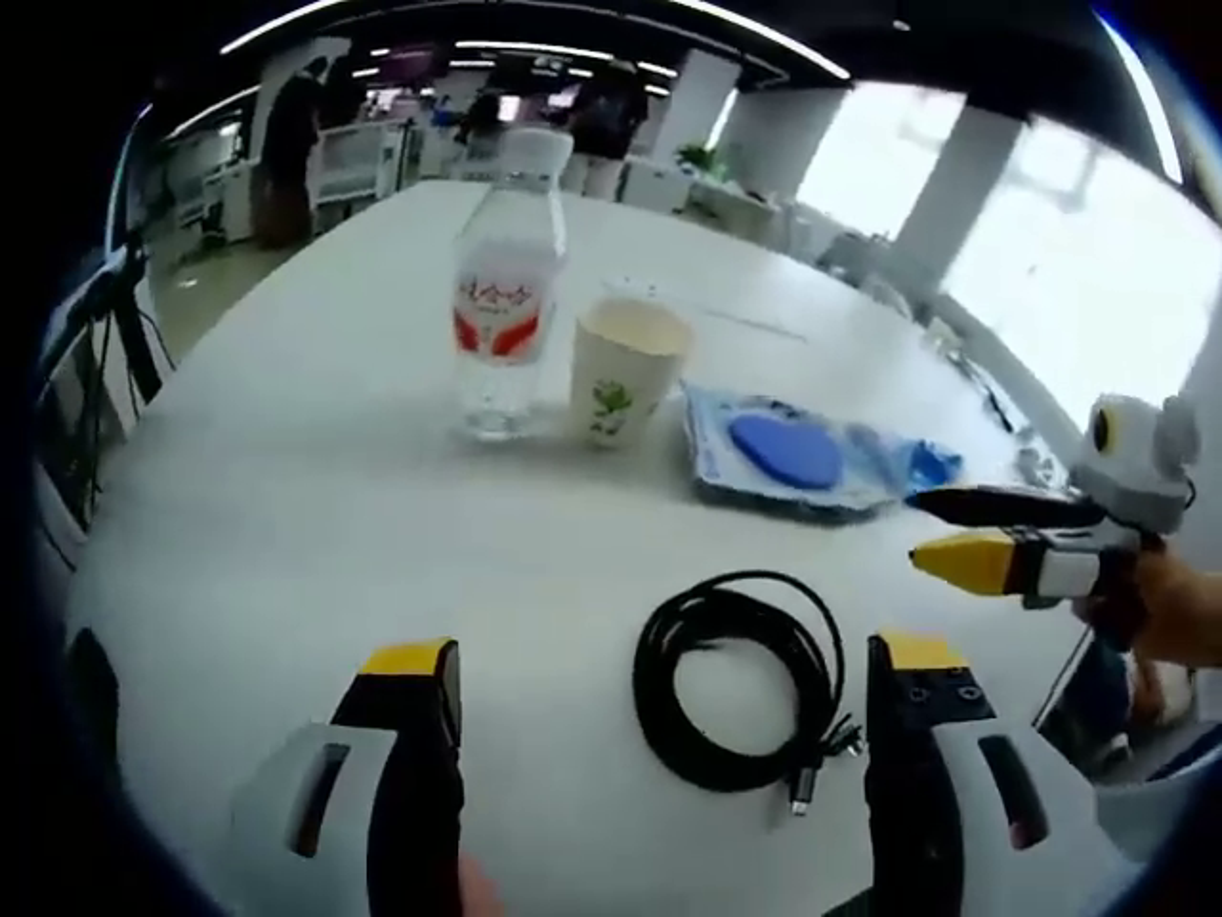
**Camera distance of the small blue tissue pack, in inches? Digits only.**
11.7

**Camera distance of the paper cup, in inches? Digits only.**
7.9

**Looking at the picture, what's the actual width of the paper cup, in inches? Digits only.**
2.3

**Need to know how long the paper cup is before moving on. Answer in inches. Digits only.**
3.8

